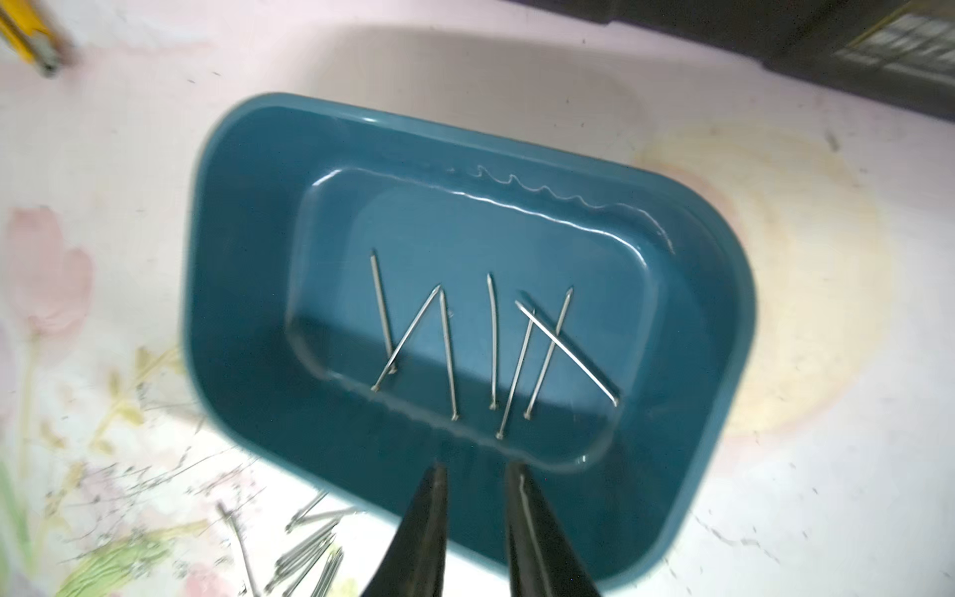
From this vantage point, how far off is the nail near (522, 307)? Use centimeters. 19.0 centimetres
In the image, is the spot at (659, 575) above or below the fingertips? below
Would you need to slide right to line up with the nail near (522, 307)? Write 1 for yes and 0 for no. 1
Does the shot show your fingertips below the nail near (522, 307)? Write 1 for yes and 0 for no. 1
